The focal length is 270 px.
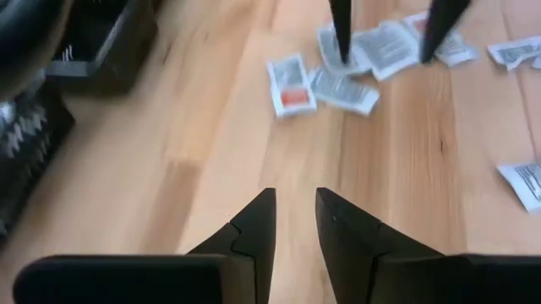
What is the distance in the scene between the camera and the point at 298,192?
19.0cm

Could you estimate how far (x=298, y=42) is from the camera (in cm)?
25.4

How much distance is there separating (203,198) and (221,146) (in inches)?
1.69

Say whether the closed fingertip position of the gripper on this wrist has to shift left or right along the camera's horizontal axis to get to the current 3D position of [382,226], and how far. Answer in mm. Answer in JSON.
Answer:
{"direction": "right", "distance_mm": 19}

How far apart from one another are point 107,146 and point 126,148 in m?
0.019

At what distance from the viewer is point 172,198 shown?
0.665 feet

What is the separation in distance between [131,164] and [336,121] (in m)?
0.168

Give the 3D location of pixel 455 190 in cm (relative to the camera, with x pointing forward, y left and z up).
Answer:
(17.4, -11.8, -2.3)

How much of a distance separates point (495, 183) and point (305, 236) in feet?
0.412

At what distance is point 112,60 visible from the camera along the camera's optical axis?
0.222 metres

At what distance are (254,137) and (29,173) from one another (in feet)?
0.599

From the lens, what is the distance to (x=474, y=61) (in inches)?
8.47

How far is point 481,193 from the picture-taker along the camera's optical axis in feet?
0.560

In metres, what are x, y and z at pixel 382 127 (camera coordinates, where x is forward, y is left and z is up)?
(0.202, -0.082, 0.020)

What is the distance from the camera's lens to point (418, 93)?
210mm

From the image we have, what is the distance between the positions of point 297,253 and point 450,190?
4.19 inches

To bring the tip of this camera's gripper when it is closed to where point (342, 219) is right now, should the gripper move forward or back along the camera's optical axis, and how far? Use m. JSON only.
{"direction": "back", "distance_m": 0.032}

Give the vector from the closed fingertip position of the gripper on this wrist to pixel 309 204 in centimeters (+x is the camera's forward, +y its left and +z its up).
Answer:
(7.5, -1.5, -1.5)

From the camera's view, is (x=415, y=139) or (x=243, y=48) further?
(x=243, y=48)

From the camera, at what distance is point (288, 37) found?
0.259 metres

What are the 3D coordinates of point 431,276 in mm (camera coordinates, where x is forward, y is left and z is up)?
(42, -24, -19)

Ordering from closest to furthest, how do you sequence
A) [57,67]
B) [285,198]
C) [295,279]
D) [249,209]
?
1. [249,209]
2. [295,279]
3. [285,198]
4. [57,67]

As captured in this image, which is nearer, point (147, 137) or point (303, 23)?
point (147, 137)

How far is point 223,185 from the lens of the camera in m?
0.201

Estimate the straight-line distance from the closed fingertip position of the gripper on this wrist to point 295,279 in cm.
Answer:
8.0

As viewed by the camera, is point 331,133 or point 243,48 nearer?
point 331,133

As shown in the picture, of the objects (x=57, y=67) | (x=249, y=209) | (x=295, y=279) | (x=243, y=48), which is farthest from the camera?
(x=243, y=48)
